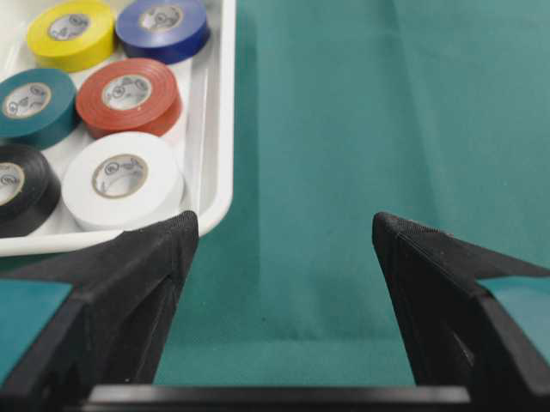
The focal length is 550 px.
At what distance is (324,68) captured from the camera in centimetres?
43.0

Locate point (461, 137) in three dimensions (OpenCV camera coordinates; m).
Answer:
(0.135, -0.045, 0.378)

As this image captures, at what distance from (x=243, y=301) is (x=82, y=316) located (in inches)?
9.04

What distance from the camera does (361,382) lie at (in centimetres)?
28.7

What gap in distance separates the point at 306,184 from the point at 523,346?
0.926 ft

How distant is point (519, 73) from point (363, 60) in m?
0.116

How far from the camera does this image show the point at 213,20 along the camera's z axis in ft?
1.528

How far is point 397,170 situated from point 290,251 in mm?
94

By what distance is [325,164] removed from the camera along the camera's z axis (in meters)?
0.375

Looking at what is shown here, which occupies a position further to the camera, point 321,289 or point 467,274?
point 321,289

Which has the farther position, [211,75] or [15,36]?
[15,36]

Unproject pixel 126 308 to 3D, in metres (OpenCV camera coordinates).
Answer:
(-0.029, 0.022, 0.114)

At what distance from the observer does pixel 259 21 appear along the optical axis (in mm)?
472

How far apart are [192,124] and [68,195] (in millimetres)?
105

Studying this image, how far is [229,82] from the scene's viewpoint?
370 millimetres

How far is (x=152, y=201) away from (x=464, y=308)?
0.269 m

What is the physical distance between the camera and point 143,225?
0.345 metres

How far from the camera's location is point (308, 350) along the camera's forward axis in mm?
299

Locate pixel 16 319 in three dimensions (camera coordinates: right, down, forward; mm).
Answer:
(-42, 20, 91)

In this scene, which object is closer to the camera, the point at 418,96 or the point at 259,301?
the point at 259,301

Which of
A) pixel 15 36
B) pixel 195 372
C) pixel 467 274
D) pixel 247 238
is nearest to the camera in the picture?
pixel 467 274

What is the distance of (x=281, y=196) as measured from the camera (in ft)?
1.188

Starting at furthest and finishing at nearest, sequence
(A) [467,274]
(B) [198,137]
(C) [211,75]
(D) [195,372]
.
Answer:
(C) [211,75], (B) [198,137], (D) [195,372], (A) [467,274]
